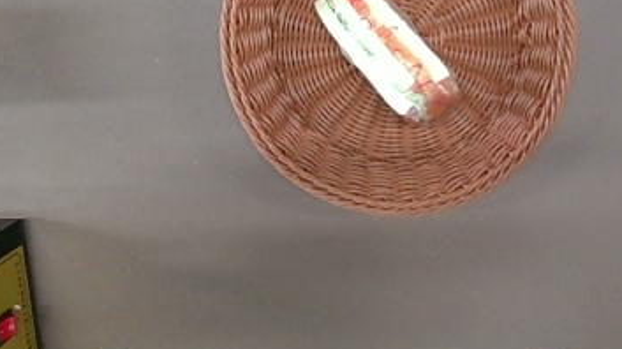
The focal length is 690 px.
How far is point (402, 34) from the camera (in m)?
0.520
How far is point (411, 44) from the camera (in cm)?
51.5
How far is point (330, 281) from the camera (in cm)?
66.5
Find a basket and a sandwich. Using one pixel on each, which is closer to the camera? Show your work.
Basket: at (279, 118), depth ≈ 60.2 cm
Sandwich: at (385, 44), depth ≈ 52.1 cm
Comparison: 52.1 < 60.2
Answer: sandwich
